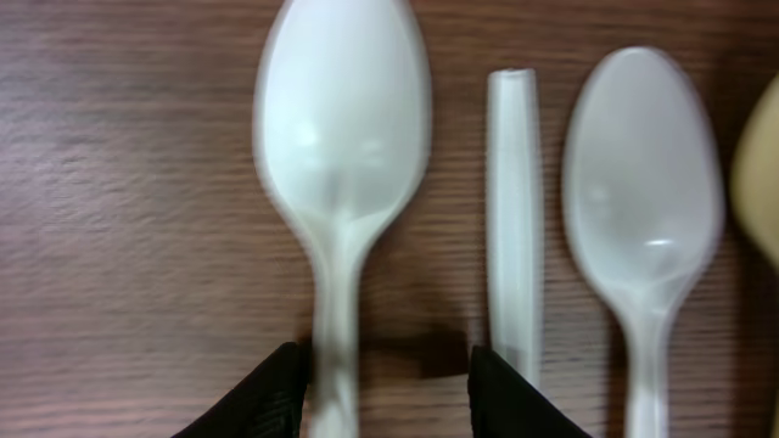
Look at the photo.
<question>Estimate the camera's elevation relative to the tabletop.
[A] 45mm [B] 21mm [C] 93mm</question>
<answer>[C]</answer>
